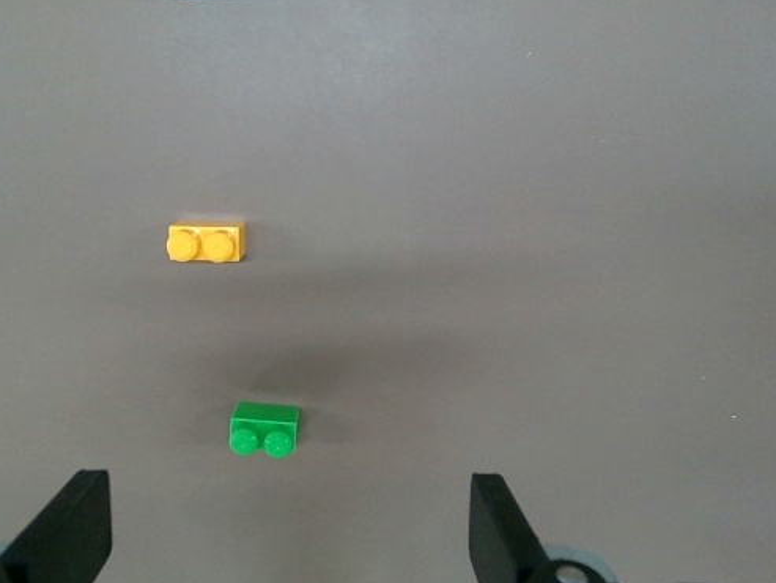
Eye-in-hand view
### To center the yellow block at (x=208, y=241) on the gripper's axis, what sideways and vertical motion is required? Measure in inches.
3.9 left, 1.6 up

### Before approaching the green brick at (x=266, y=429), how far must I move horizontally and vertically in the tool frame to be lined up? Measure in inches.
2.0 left, 5.4 down

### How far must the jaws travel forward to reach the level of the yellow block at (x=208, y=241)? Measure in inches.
14.7

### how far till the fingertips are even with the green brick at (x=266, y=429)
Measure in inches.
15.6

